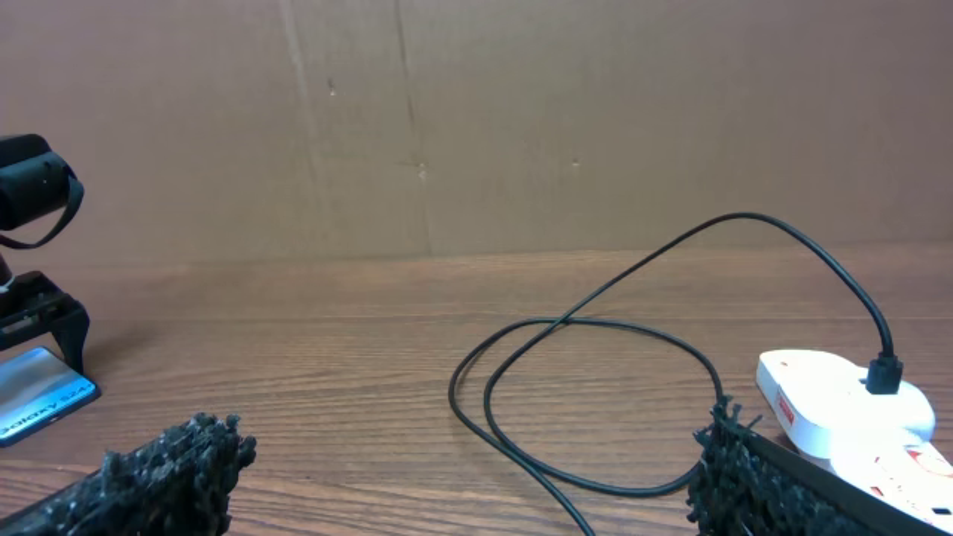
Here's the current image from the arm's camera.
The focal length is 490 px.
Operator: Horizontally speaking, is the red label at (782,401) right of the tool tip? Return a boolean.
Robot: true
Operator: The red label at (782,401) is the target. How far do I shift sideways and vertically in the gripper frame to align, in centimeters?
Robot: The gripper should go 19.1 cm right and 12.9 cm down.
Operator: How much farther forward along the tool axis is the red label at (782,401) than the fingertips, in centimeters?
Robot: Close to 16.5 cm.
